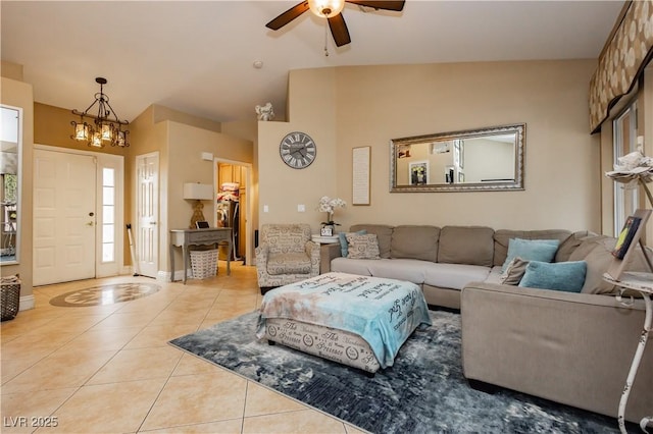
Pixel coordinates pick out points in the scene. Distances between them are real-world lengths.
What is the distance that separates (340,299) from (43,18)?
13.9 ft

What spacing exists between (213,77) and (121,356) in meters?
4.01

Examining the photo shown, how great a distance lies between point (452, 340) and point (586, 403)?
1020 mm

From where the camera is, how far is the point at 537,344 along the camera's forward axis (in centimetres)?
159

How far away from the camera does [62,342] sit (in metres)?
2.50

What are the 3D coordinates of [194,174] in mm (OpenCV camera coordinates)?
(-2253, -722, 5188)

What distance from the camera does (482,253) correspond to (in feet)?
11.3

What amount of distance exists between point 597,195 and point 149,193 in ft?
20.2

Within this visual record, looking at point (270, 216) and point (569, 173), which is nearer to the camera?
point (569, 173)

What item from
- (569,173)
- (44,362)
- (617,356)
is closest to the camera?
(617,356)

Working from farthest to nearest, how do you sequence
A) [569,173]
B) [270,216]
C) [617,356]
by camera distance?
[270,216] > [569,173] > [617,356]

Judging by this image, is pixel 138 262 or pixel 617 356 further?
pixel 138 262

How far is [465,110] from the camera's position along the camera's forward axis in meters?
3.84

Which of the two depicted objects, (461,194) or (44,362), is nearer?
(44,362)

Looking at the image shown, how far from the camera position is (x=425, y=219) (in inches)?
162

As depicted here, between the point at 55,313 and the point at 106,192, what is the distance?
2628mm

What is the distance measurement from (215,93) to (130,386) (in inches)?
179

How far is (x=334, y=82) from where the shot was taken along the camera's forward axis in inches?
186

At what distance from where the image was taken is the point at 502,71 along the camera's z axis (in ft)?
11.9

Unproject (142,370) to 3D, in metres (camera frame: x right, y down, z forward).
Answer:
(-1.25, 1.04, 2.06)

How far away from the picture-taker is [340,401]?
67.1 inches

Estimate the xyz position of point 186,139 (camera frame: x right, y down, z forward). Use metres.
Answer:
(-2.33, -1.29, 5.05)

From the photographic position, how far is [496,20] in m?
2.98
